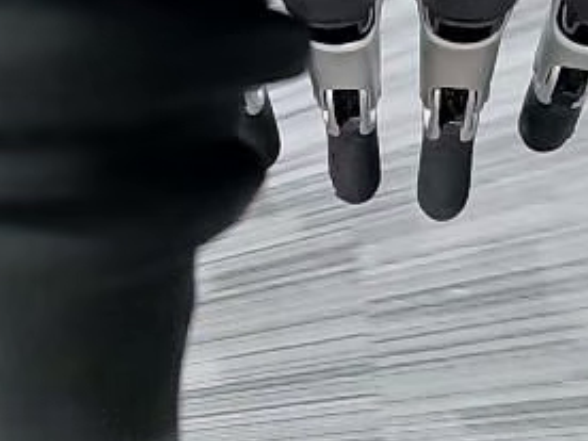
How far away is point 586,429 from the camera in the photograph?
50.3cm

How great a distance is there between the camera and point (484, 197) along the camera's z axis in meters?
0.58

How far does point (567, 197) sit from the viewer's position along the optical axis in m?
0.53

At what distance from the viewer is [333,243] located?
676mm

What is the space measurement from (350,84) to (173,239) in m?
0.10

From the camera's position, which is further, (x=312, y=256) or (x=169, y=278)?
(x=312, y=256)

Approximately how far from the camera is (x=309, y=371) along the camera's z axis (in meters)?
0.68

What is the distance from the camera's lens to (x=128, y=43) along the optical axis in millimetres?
44

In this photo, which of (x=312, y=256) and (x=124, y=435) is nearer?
(x=124, y=435)

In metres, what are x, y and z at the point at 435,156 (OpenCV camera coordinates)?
(0.038, -0.017, 0.171)

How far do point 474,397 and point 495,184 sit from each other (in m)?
0.20

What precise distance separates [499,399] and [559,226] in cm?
16.3

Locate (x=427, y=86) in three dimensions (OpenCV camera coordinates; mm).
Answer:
(32, -32, 152)

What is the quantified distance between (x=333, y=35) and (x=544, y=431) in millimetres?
501

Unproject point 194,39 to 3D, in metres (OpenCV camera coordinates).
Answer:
(-0.007, -0.013, 0.047)

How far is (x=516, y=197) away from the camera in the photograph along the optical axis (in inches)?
22.01

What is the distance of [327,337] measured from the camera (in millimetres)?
670

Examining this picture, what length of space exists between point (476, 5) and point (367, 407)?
1.855ft

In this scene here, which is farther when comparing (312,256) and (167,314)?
(312,256)

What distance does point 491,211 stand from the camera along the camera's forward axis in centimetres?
57.3
